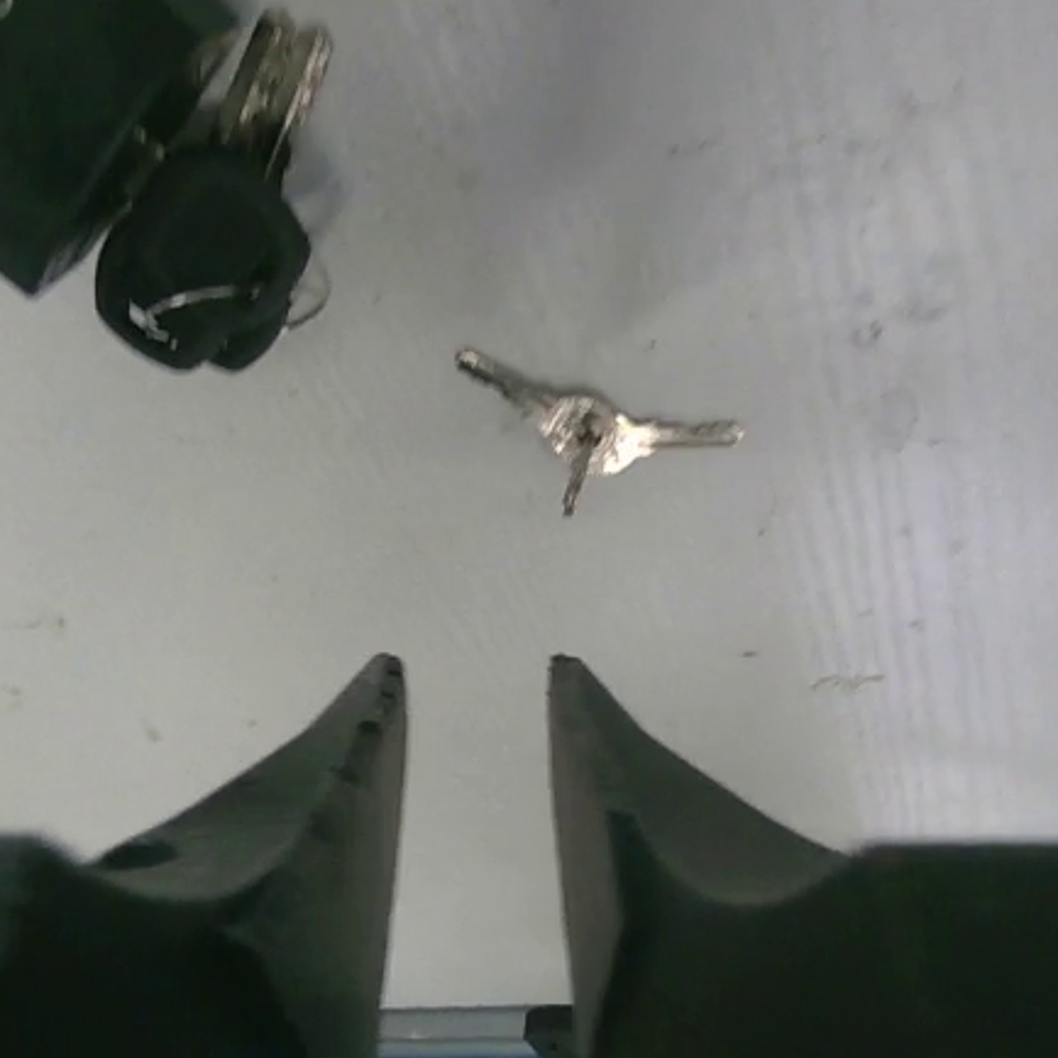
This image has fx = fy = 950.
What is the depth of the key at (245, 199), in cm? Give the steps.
Real size ≈ 2.5 cm
Edge pixels: (174, 152), (310, 243)
Size in pixels = √((310 - 174)² + (243 - 152)²) = 164 px
Depth = focal length · real size / size in pixels = 950 · 2.5 / 164 = 14.5 cm
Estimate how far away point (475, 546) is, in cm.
21.9
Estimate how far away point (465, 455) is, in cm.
20.2
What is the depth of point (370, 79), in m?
0.153
